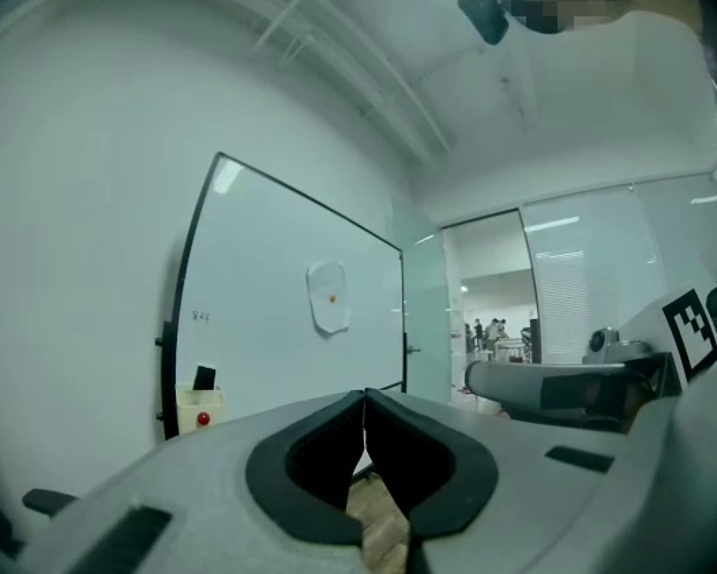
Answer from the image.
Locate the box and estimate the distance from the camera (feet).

(196, 409), 1.2 ft

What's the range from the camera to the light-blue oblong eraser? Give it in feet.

Not found

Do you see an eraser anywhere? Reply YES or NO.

YES

